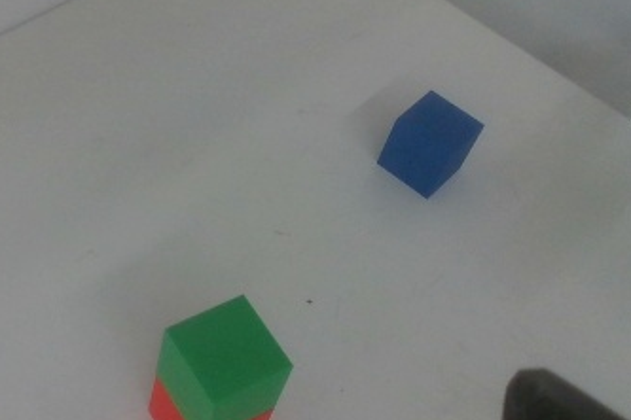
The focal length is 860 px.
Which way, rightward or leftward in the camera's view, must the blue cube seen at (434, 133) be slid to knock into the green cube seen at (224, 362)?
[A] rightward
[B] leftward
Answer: B
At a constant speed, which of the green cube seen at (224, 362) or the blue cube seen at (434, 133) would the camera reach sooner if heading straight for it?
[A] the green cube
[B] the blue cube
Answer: A
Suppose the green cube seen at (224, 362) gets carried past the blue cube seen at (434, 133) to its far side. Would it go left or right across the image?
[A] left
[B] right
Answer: B
